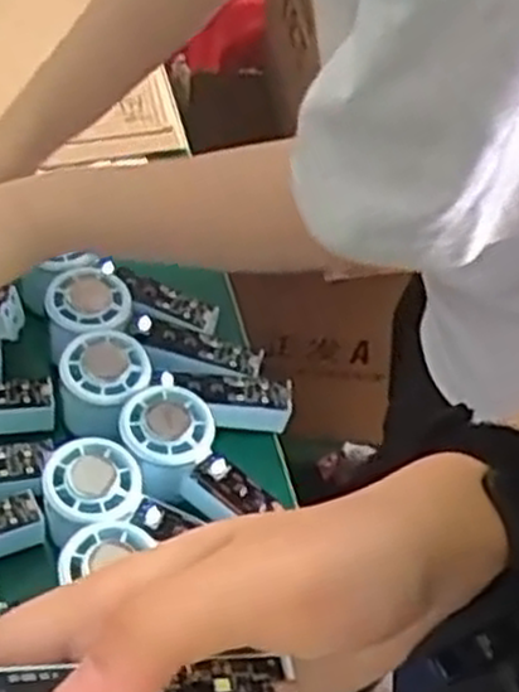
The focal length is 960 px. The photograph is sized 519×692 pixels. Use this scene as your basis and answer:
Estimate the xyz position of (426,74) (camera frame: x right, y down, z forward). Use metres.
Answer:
(0.064, -0.105, 0.408)

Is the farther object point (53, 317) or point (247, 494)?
point (53, 317)

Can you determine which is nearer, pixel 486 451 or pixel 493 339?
pixel 486 451

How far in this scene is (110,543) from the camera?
0.52m

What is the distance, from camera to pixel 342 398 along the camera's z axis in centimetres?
140.6

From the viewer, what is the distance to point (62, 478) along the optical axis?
1.799ft

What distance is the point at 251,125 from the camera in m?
1.34

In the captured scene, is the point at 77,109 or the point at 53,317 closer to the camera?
the point at 53,317

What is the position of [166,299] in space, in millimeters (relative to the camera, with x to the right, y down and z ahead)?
(-66, -31, 677)

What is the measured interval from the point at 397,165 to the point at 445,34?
0.06 meters

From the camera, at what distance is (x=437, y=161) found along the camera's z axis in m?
0.43

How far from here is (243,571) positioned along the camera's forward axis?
21.0cm

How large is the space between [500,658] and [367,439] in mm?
1171

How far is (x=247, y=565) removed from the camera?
21.2 cm

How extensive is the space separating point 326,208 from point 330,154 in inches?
1.02

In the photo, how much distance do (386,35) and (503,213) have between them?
103 mm

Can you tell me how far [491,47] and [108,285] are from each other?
0.33 m

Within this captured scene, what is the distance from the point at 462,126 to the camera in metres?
0.42

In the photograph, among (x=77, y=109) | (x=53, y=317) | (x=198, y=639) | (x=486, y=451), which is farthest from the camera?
(x=77, y=109)

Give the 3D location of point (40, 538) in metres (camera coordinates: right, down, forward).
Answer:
(-0.133, 0.117, 0.568)

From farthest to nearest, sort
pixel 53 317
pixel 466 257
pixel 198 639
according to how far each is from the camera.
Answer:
pixel 53 317, pixel 466 257, pixel 198 639

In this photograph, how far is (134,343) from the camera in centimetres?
61.8

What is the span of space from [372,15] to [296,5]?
2.703ft
